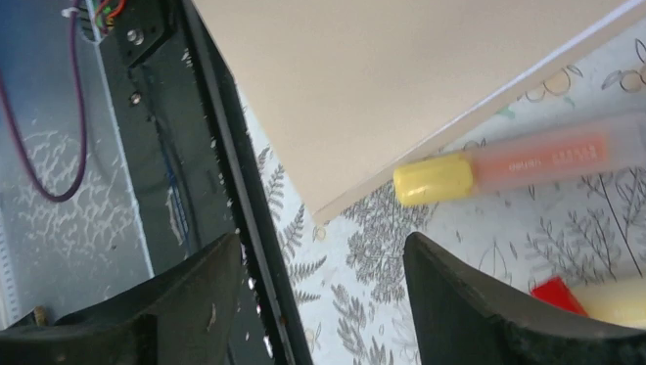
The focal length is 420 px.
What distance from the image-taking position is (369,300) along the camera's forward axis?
0.866 feet

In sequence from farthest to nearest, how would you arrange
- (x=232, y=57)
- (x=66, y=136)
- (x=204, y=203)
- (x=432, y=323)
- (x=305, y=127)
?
(x=66, y=136) > (x=204, y=203) > (x=232, y=57) > (x=305, y=127) > (x=432, y=323)

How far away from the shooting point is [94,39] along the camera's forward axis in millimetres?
433

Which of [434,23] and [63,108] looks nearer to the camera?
[434,23]

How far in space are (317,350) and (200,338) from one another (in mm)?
208

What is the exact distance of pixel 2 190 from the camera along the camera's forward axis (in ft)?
1.963

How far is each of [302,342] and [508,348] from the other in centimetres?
25.6

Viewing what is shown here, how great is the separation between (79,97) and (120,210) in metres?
0.134

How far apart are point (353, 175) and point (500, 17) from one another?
0.119 m

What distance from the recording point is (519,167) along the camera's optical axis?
201mm

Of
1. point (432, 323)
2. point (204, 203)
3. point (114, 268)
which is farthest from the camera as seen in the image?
point (114, 268)

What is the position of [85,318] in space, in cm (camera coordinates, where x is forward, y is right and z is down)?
(7.6, -4.3, 2.5)

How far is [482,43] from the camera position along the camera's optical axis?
0.219m

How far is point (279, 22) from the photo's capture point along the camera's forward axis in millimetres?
294

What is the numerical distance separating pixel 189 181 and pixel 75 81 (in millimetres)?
203

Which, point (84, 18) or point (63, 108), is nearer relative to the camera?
point (84, 18)

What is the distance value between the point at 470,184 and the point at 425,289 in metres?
0.108

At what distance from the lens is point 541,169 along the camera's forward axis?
194 mm

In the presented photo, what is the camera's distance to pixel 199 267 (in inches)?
4.15

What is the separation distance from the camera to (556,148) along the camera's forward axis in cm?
19.2

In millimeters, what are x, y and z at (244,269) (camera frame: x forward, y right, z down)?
(323, -60, 67)

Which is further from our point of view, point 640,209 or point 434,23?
point 434,23

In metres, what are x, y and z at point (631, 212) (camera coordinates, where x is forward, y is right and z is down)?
(0.186, 0.137, 0.014)
